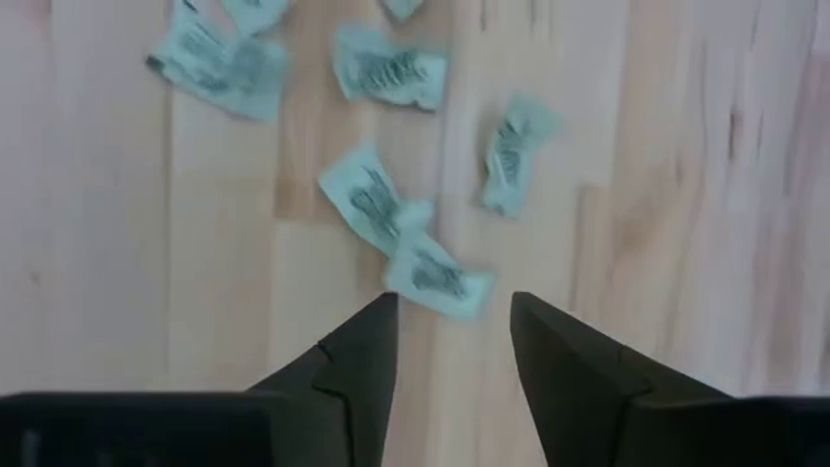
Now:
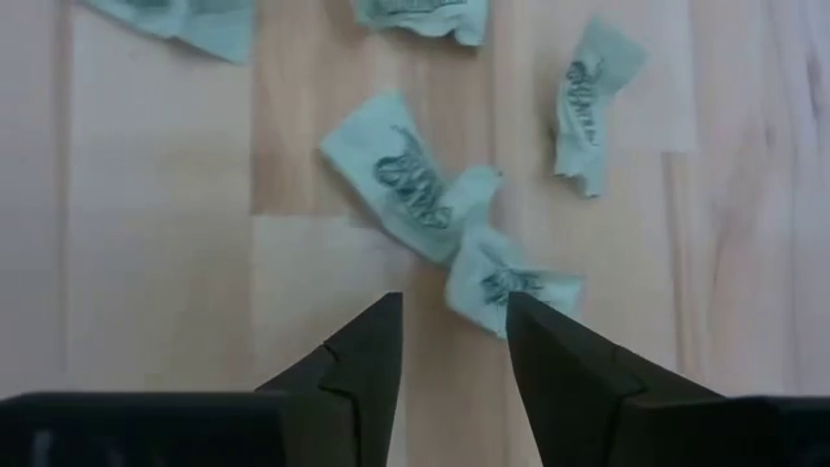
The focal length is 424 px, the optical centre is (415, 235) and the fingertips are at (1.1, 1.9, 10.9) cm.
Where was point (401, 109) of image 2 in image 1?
[373, 157]
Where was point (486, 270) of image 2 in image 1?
[422, 266]
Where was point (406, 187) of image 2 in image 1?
[371, 211]
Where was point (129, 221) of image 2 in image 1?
[202, 222]
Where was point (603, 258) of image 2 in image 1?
[514, 261]
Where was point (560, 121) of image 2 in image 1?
[489, 165]
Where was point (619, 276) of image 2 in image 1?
[525, 274]
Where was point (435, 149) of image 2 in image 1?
[395, 181]
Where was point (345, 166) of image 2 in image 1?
[332, 196]
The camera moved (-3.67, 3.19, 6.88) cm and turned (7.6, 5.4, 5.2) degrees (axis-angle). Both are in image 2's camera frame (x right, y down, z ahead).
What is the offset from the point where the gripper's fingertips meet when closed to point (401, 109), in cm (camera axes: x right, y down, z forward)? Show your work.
Same point in image 1: (373, 157)
Lens distortion: small
With the camera's turn undone = (373, 157) rotated by (-7.6, -5.4, -5.2) degrees = (329, 219)
Shift in y = 219 - 109 = 110 px
Pixels from centre = 219 - 235 = -16 px
Depth = (focal length · move down - pixels from centre · move ahead) / shift = (424 · 3.19 - (-16) · 6.88) / 110 = (1352.56 - (-110.08)) / 110 = 1462.64 / 110 = 13.3 cm
Right of the camera = (x - centre x) · depth / focal length = (401 - 415) · 13.3 / 424 = -0.4 cm
Down from the camera = (y - centre y) · depth / focal length = (109 - 235) · 13.3 / 424 = -4.0 cm
Offset = (right, down, depth) - fingertips = (-0.4, -4.0, 13.3) - (1.1, 1.9, 10.9) = (-1.5, -5.9, 2.4) cm
Between the fingers? no
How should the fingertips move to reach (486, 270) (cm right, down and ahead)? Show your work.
Same point in image 1: (422, 266)
Lens distortion: small
With the camera's turn undone = (422, 266) rotated by (-7.6, -5.4, -5.2) degrees = (387, 325)
Shift in x = 387 - 486 = -99 px
Pixels from centre = 387 - 415 = -28 px
Depth = (focal length · move right - pixels from centre · move ahead) / shift = (424 · (-3.67) - (-28) · 6.88) / (-99) = (-1556.08 - (-192.64)) / (-99) = -1363.44 / (-99) = 13.8 cm
Right of the camera = (x - centre x) · depth / focal length = (486 - 415) · 13.8 / 424 = 2.3 cm
Down from the camera = (y - centre y) · depth / focal length = (270 - 235) · 13.8 / 424 = 1.1 cm
Offset = (right, down, depth) - fingertips = (2.3, 1.1, 13.8) - (1.1, 1.9, 10.9) = (1.2, -0.8, 2.9) cm
Between the fingers? no
